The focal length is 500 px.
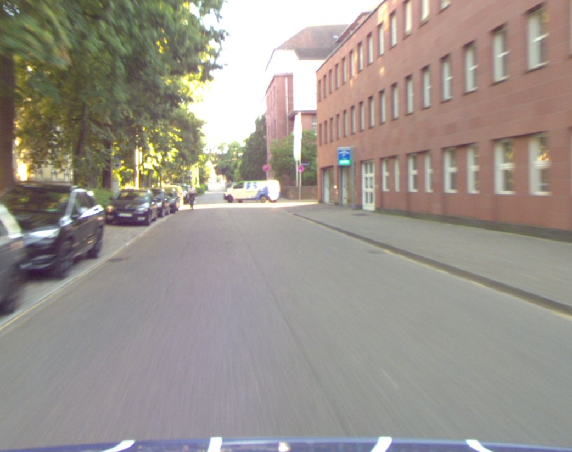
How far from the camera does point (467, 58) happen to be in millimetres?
15844

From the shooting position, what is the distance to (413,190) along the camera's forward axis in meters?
20.6

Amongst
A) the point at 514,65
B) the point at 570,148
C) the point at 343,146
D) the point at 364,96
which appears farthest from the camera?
the point at 343,146

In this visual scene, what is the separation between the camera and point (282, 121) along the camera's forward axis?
197 ft

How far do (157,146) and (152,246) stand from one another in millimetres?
20718

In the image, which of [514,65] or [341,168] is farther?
[341,168]

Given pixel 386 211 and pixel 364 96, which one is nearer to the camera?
pixel 386 211

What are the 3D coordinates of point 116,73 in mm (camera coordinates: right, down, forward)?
(-4067, -3637, 11204)

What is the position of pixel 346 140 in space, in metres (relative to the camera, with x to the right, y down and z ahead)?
(3.19, -4.88, 28.62)

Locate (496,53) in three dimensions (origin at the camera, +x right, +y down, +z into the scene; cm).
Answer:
(565, -479, 1437)

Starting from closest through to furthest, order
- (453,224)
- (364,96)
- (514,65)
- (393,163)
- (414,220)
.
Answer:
(514,65) → (453,224) → (414,220) → (393,163) → (364,96)

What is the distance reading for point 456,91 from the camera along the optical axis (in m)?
16.3

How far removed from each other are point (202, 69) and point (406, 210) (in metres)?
11.1

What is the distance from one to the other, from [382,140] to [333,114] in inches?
353

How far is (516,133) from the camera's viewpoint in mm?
13507

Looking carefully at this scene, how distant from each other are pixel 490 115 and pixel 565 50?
3.13 m

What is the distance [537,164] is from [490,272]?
17.0 ft

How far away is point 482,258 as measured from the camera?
10.7 meters

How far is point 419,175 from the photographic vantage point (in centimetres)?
1957

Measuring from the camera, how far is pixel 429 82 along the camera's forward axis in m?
18.7

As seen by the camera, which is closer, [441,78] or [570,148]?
[570,148]

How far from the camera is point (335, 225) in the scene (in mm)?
19111

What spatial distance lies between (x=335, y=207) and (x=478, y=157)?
15.3 metres
